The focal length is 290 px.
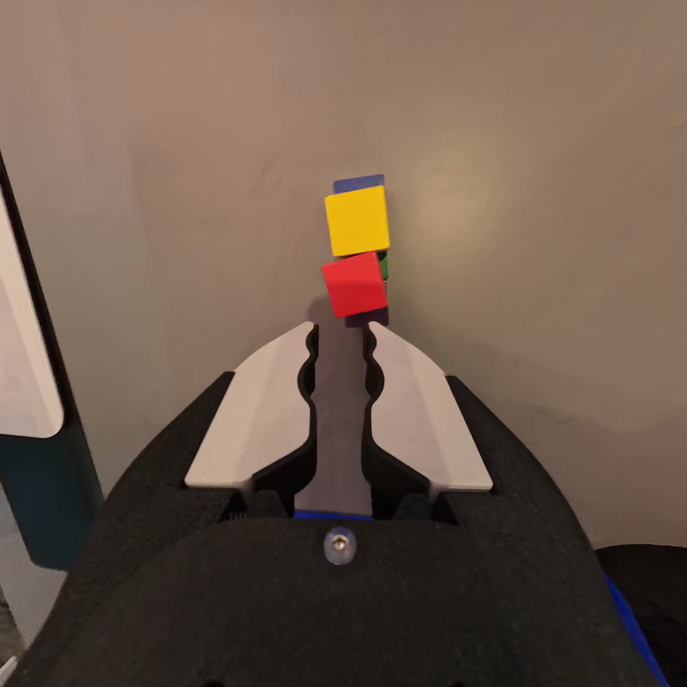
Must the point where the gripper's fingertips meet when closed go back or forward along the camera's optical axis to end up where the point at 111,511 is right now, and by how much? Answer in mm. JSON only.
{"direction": "back", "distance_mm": 87}

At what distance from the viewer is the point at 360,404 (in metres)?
0.200

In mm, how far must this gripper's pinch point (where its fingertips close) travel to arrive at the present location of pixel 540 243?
120

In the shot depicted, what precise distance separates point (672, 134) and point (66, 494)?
19.82 inches

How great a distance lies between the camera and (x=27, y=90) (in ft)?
0.599

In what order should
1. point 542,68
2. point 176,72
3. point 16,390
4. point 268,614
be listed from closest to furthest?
point 268,614
point 542,68
point 176,72
point 16,390

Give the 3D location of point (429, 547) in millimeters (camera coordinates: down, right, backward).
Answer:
(35, 15, -49)

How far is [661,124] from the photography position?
13.8 cm

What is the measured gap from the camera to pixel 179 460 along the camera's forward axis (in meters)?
0.067

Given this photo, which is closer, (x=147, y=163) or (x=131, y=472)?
(x=131, y=472)

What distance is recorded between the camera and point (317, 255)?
0.180 metres

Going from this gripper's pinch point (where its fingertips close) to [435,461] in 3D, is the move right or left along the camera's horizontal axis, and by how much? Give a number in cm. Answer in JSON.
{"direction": "right", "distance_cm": 2.3}

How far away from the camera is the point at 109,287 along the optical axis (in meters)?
0.209

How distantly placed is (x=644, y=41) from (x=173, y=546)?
0.253 m

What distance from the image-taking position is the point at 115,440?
0.806ft

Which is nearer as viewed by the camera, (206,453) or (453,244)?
(206,453)

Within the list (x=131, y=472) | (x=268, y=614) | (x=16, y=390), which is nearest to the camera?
(x=268, y=614)

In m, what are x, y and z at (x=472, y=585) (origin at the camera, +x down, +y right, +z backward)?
(0.038, 0.020, -0.045)

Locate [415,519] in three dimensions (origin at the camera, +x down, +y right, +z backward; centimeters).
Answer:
(3.4, 1.4, -5.6)

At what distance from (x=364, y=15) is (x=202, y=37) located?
9.0 cm

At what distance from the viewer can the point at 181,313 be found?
20.5cm

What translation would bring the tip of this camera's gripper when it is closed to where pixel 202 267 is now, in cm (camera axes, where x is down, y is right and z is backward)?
(-4.3, -9.4, -4.9)

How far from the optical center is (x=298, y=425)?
0.250ft

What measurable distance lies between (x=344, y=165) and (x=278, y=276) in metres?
0.076

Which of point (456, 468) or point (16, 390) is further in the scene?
point (16, 390)

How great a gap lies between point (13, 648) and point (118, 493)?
11.139ft

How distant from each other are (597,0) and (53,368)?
0.410 m
